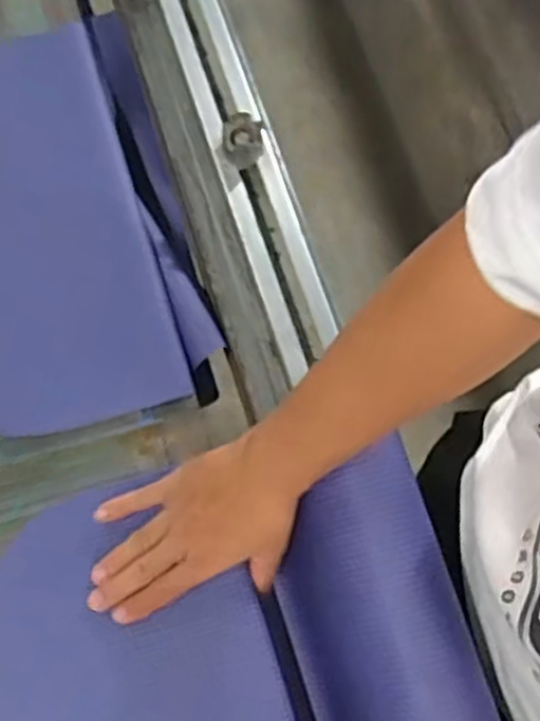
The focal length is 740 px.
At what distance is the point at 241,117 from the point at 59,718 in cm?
50.9

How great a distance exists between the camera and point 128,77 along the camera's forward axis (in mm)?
735

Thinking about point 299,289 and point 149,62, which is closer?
point 299,289

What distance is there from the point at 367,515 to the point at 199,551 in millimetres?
135

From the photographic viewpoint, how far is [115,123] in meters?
0.716

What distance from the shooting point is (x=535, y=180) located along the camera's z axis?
33.0 centimetres

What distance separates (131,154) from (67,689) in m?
0.483

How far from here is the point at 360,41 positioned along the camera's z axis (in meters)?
1.694

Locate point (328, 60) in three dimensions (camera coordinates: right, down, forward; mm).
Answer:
(120, -640, 1659)

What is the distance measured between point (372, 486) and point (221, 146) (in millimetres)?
320

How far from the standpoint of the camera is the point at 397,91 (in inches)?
66.18

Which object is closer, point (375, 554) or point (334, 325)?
point (375, 554)

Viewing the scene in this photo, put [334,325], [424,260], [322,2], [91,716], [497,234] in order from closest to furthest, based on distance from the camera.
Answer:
[497,234] < [424,260] < [91,716] < [334,325] < [322,2]

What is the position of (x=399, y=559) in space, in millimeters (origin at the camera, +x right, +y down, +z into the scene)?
(99, 154, 570)

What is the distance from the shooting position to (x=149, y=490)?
1.835ft

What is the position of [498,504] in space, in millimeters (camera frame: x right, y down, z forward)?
(141, 91, 470)

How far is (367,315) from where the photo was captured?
43.7 centimetres

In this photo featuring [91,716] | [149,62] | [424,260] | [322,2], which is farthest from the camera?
[322,2]

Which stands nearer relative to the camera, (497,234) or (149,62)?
(497,234)

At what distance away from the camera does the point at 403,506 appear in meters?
0.568

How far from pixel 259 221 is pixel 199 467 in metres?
0.240

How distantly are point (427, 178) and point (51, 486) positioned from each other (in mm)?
1270

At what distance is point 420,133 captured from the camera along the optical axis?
1.666 metres
